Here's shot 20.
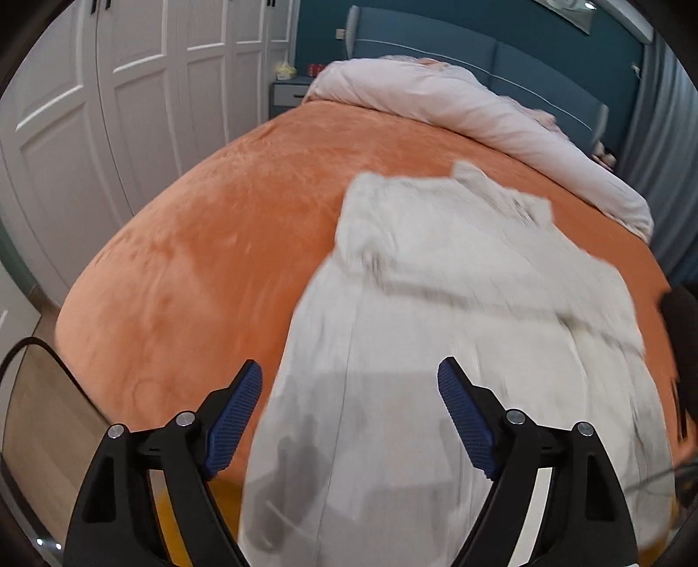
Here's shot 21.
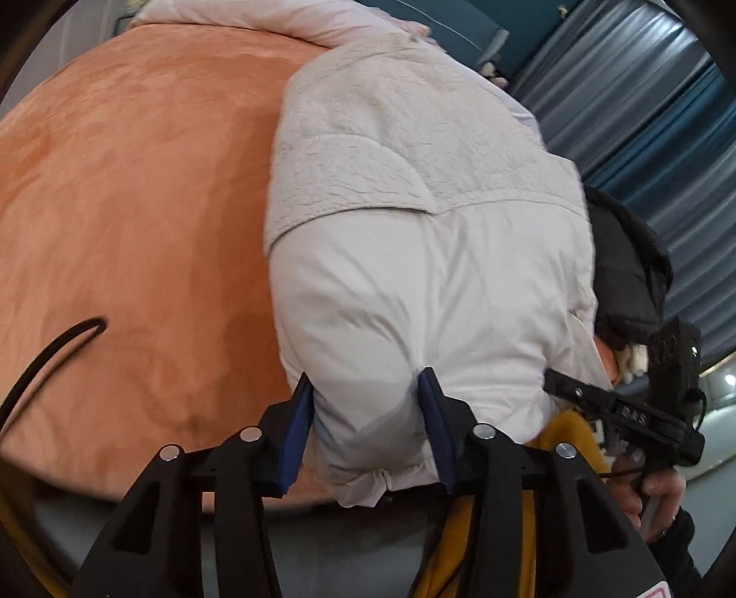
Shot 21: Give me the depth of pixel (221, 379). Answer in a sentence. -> I'd say 0.154 metres.
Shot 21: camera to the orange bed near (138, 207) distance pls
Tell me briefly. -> 0.164 metres.
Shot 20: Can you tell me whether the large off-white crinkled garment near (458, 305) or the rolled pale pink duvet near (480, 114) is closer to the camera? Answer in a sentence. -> It looks like the large off-white crinkled garment is nearer.
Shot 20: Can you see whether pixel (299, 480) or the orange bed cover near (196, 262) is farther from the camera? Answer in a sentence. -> The orange bed cover near (196, 262) is the more distant one.
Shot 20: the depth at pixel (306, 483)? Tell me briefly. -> Approximately 0.145 metres.
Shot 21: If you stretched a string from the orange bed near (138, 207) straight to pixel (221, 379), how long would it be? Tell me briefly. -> Estimated: 0.160 metres.
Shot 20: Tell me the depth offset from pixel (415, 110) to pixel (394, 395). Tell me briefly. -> Around -0.594 metres, I think.
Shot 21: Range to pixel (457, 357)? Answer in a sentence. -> Its depth is about 0.135 metres.
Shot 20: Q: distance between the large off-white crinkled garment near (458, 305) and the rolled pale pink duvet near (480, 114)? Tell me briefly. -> Roughly 0.857 metres.
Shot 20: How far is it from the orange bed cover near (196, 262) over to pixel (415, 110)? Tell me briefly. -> Somewhere around 0.893 metres.
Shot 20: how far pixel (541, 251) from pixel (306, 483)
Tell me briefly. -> roughly 0.428 metres
